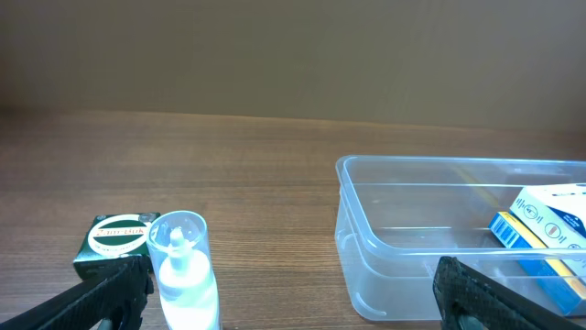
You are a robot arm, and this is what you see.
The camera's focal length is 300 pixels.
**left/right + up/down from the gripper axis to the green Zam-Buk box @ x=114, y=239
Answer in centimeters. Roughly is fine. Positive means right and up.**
-17, -11

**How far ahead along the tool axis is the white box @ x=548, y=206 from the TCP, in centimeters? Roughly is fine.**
18

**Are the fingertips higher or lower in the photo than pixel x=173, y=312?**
higher

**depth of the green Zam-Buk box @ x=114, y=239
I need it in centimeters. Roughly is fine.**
28

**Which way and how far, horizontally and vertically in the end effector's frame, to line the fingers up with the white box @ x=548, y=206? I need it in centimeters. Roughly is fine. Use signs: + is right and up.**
26, -10

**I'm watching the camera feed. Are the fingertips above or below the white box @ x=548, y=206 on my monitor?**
below

